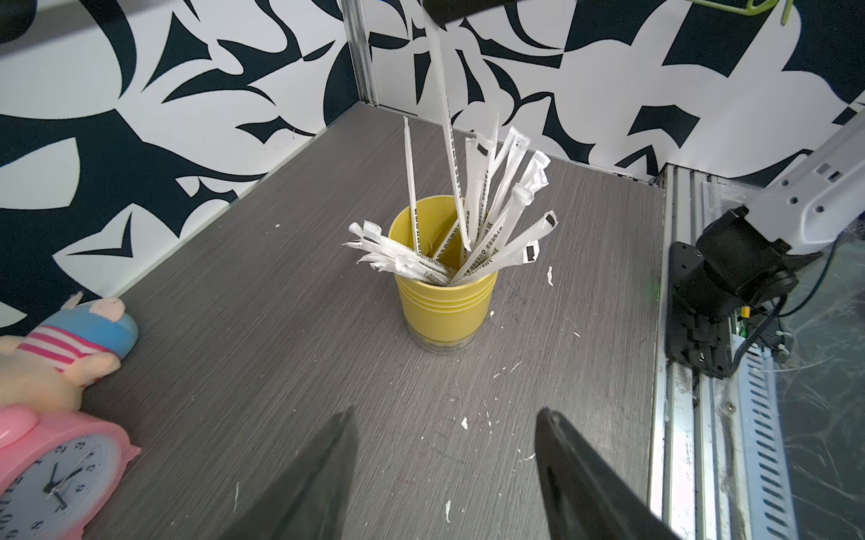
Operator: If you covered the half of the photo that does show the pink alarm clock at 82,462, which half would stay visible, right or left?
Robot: right
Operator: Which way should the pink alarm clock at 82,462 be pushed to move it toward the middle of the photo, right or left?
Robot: right
